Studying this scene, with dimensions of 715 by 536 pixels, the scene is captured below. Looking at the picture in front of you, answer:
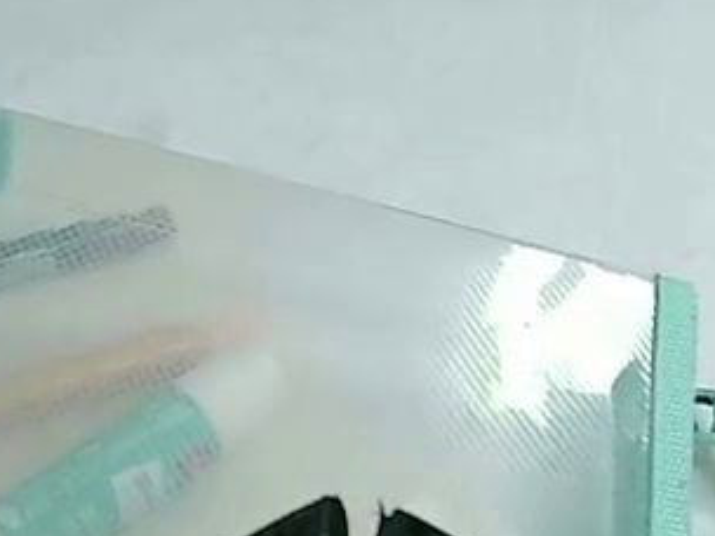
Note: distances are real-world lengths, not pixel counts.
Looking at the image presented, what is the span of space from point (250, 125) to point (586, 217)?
0.341ft

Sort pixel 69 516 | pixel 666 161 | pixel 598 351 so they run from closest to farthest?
pixel 69 516 → pixel 598 351 → pixel 666 161

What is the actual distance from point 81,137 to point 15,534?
0.143 m

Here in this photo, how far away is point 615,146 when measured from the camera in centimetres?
33.8

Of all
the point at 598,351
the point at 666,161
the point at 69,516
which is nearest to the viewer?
the point at 69,516

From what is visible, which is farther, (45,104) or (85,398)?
(45,104)

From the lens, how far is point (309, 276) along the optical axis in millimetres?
281

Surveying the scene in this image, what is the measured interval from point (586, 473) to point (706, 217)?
11.0 centimetres

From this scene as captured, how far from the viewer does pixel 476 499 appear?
23.5 cm

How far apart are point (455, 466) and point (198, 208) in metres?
0.105

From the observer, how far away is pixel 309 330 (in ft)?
0.876

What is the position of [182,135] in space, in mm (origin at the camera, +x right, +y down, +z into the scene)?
(-51, -38, 317)

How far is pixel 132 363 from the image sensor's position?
253 mm

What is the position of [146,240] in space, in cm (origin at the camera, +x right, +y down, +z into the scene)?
(-5.5, -0.7, 28.4)

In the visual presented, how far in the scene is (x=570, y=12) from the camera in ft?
1.290

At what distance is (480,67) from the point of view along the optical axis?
1.183 feet

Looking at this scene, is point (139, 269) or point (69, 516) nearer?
point (69, 516)

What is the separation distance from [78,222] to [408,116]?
0.109 metres

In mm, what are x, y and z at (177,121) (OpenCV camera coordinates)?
(-53, -43, 322)

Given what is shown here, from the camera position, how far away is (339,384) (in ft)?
0.839

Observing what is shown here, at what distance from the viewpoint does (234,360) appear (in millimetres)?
256

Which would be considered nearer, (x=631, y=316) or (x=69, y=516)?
(x=69, y=516)

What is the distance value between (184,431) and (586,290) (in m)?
0.120
